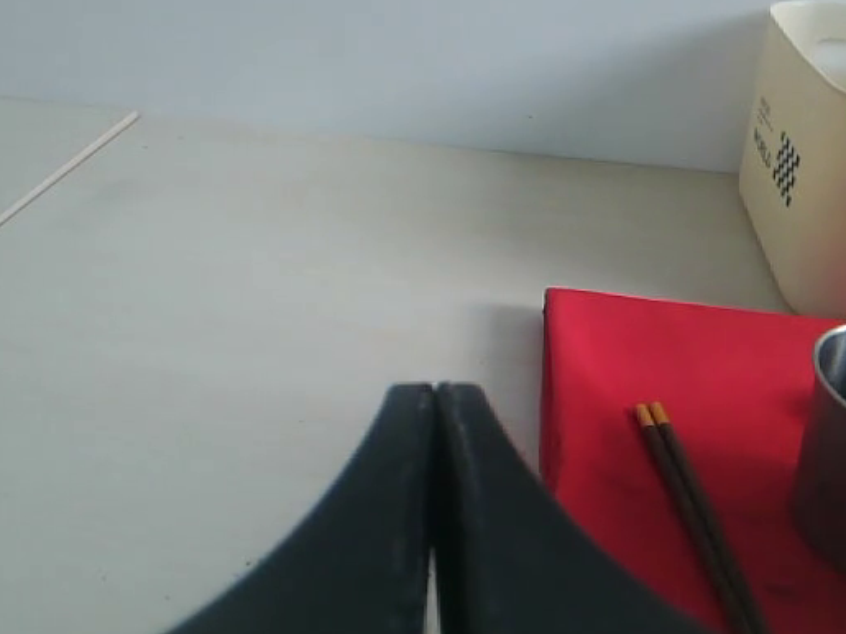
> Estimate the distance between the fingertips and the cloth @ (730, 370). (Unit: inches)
Estimated at 12.6 inches.
